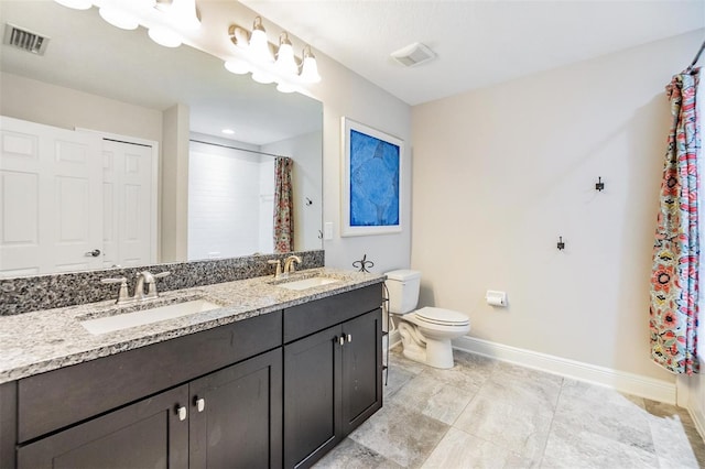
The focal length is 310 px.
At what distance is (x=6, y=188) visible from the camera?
3.53 feet

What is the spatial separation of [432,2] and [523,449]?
94.8 inches

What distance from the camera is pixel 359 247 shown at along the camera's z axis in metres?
2.55

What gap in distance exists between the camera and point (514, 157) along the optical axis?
259 cm

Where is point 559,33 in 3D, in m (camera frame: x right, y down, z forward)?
(1.30, -1.27, 1.98)

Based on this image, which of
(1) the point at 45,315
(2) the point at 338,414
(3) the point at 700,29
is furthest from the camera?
(3) the point at 700,29

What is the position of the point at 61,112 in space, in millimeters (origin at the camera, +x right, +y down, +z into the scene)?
(-1114, -466, 1200)

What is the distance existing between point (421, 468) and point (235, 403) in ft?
3.12

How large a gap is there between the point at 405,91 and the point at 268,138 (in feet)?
4.90

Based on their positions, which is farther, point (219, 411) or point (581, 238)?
point (581, 238)

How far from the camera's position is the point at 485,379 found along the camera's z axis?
234 centimetres

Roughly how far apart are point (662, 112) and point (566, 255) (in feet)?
3.56

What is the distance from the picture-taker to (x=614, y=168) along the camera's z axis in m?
2.20

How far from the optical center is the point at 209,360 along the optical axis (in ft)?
3.52

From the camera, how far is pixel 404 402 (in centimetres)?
203

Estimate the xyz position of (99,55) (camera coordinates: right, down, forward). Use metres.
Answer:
(-1.04, -0.74, 1.29)

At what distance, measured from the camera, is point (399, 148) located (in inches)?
117

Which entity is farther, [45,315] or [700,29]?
[700,29]

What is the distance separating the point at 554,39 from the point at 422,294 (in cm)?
225

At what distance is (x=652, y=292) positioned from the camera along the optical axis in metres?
1.95

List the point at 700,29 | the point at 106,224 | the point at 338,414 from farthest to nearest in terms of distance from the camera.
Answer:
1. the point at 700,29
2. the point at 338,414
3. the point at 106,224

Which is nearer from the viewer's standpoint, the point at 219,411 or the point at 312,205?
the point at 219,411

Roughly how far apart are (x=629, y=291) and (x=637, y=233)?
40 cm
